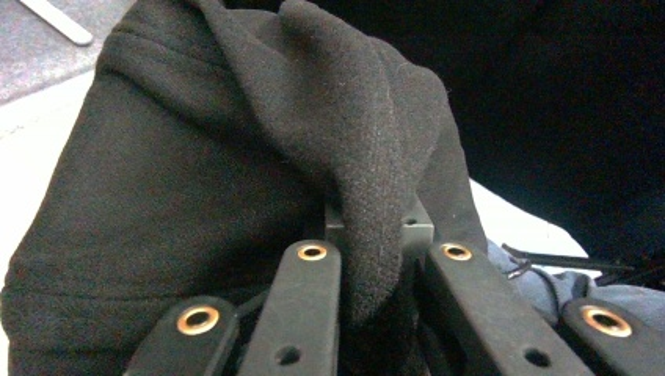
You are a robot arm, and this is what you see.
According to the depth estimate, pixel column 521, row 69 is 100.9 cm from the camera.
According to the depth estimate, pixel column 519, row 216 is 148.0 cm from the camera.
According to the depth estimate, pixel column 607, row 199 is 123.9 cm from the camera.
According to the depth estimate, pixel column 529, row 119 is 112.8 cm from the camera.
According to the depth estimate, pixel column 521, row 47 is 96.4 cm from the camera.
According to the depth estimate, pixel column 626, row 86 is 93.0 cm from the camera.
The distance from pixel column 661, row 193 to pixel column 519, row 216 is 46.0 cm.
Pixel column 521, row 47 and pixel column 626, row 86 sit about 29.9 cm from each other.
